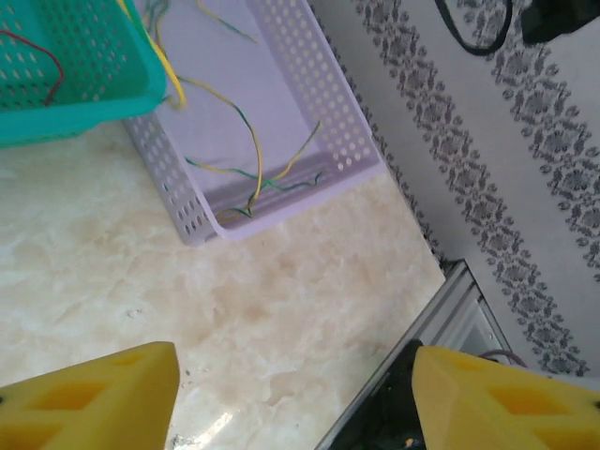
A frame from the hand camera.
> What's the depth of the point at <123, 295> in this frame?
roughly 310 mm
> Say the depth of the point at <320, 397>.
roughly 398 mm
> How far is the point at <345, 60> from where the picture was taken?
roughly 651 mm
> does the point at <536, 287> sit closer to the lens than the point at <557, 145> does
no
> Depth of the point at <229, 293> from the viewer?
roughly 369 mm
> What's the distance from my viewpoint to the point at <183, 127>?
roughly 389 mm
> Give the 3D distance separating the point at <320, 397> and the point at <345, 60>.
roughly 546 mm
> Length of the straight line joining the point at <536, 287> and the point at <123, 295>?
roughly 607 mm
